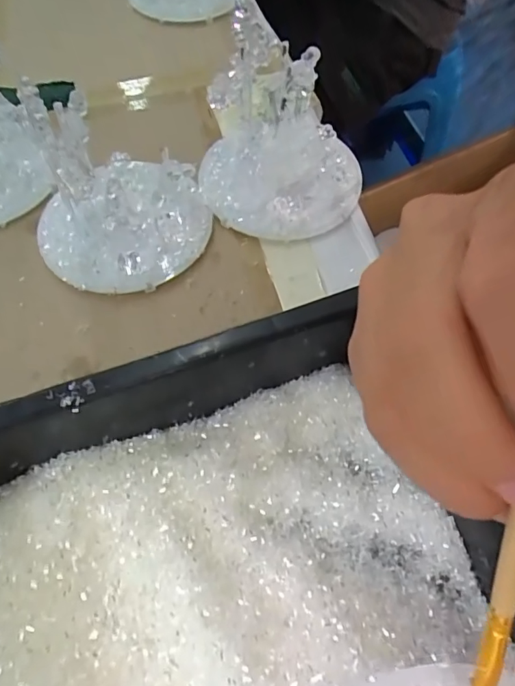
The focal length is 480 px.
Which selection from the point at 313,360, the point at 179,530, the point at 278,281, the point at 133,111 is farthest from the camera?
the point at 133,111

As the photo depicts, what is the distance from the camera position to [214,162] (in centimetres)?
40.1

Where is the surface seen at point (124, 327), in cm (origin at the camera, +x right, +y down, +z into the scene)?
(-9.3, -1.1, 33.9)

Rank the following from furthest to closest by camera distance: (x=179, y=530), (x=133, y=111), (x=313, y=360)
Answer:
1. (x=133, y=111)
2. (x=313, y=360)
3. (x=179, y=530)

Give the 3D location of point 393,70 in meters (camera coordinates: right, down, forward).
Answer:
(0.243, -0.487, 0.863)

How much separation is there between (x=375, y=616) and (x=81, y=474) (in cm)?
16.1

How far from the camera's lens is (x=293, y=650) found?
219 millimetres

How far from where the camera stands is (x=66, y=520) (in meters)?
0.238

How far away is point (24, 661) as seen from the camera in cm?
21.3

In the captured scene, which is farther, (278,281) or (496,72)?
(496,72)

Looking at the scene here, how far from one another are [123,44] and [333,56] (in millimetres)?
375

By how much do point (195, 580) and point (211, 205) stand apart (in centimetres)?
26.6

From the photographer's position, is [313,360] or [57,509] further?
[313,360]

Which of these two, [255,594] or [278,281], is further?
[278,281]

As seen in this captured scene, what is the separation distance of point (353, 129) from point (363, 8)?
205mm

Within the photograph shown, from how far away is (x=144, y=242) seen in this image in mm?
348

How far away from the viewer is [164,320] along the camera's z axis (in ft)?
1.130

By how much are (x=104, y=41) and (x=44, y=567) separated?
54.1 cm

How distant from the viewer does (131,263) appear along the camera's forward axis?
1.138ft

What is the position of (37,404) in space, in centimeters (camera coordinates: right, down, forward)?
(-9.8, 2.7, 21.4)

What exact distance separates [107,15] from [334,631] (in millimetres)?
574

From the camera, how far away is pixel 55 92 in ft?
1.577

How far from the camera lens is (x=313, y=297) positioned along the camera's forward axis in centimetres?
36.1
